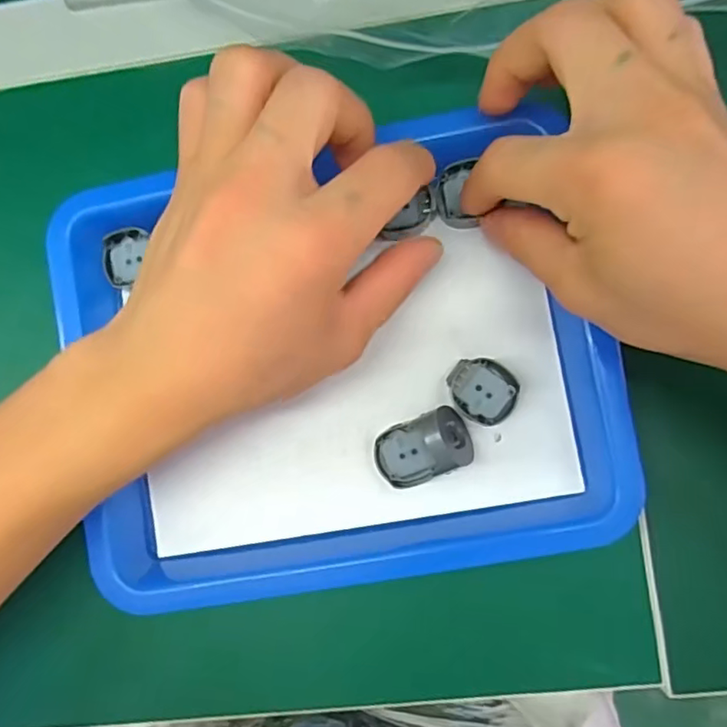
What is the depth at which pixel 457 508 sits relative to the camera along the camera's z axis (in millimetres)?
245

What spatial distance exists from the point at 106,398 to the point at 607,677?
0.762 feet

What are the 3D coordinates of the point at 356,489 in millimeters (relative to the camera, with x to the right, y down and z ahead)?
(-3, 54, 252)

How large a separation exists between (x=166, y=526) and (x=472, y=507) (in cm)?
13.2

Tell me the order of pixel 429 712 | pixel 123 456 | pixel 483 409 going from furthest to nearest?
pixel 429 712 → pixel 483 409 → pixel 123 456

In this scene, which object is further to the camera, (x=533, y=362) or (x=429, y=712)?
(x=429, y=712)

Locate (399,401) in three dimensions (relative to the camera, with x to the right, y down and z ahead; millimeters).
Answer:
(15, 16, 249)

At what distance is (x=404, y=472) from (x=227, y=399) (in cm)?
8.3

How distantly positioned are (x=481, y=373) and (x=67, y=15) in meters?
0.254

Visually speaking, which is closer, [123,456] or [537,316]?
[123,456]

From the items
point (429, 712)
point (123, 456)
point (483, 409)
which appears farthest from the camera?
point (429, 712)

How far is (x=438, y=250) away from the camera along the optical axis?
0.228 m

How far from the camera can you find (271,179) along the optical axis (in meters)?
0.173

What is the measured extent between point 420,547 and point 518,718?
0.480ft

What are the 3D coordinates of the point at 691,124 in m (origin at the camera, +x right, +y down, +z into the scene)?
(0.093, -0.068, 0.168)

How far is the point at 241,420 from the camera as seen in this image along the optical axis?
0.842 feet

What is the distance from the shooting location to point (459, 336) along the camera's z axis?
25.0 centimetres

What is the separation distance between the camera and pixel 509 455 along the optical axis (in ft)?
0.808

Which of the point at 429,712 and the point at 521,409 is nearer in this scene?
the point at 521,409

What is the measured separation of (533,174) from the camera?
183mm

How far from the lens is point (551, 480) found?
0.798 ft

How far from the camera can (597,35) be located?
17.5 cm

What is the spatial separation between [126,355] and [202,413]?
0.031 meters
